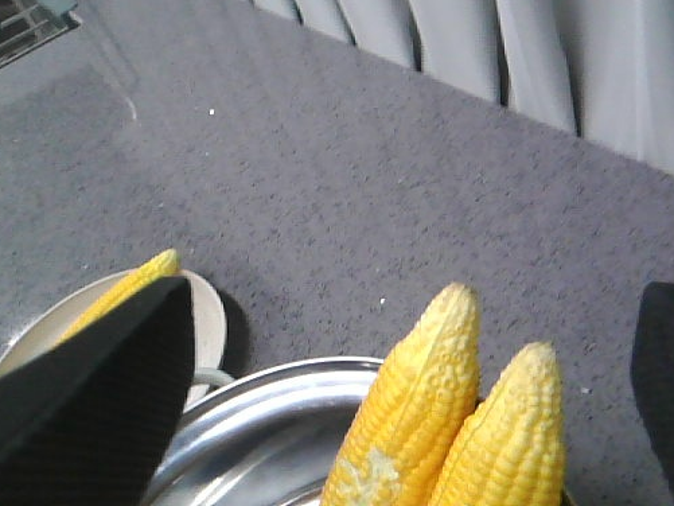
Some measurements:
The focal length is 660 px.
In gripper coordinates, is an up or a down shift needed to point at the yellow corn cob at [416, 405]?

Down

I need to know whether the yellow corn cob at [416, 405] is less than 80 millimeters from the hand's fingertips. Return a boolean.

False

